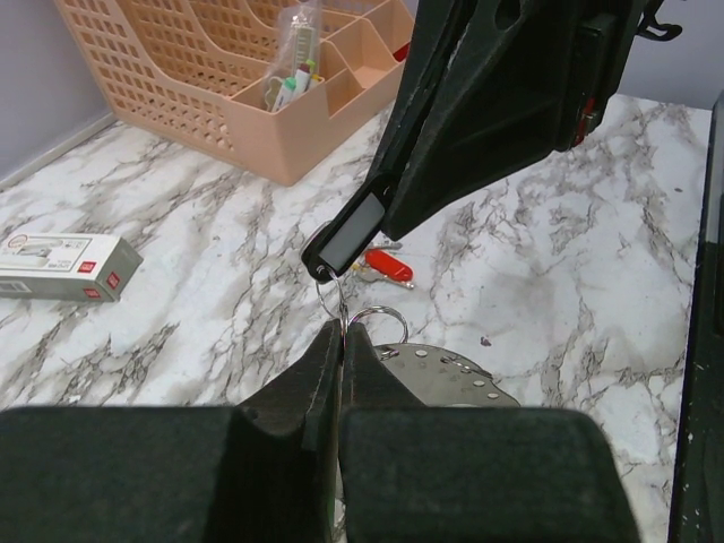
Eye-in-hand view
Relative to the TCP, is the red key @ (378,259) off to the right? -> yep
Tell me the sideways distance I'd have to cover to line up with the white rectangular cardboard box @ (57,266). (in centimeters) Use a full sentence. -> To line the gripper up with the white rectangular cardboard box @ (57,266), it needs to move 26.1 centimeters to the left.
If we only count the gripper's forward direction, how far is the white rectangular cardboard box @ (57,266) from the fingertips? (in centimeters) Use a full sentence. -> Ignoring sideways offset, the white rectangular cardboard box @ (57,266) is ahead of the fingertips along the tool axis by 17.1 centimeters.
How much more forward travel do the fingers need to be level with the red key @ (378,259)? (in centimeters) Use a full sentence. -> The approach-axis offset between the TCP and the red key @ (378,259) is 19.1 centimeters.
